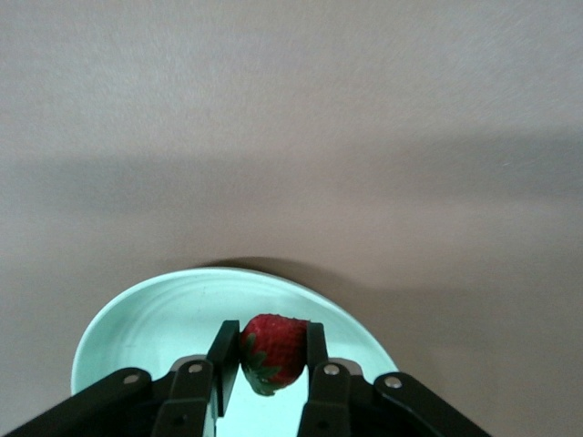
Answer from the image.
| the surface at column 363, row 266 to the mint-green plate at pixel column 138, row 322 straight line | 135 millimeters |
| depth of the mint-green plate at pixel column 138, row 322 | 206 millimeters |
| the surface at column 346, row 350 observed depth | 190 millimeters |
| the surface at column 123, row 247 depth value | 203 millimeters |
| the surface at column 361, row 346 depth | 182 millimeters |
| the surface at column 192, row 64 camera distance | 168 millimeters |
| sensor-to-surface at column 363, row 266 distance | 185 millimeters |
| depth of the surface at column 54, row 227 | 206 millimeters |
